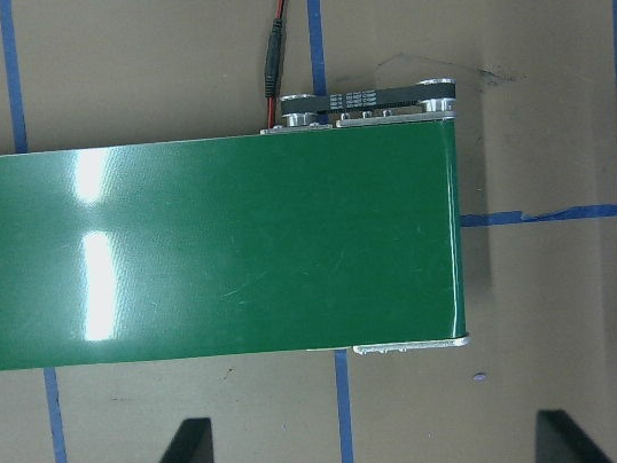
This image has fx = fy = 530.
Judging by eye, the spot at pixel (255, 343) is 14.6 in from the camera.
Of the spot at pixel (453, 83) and the spot at pixel (489, 382), the camera is farther from the spot at pixel (489, 382).
The front-to-back separation from the spot at pixel (380, 130) back to the spot at pixel (106, 412) is 4.1 in.
The spot at pixel (602, 6) sits 15.7 in from the camera.
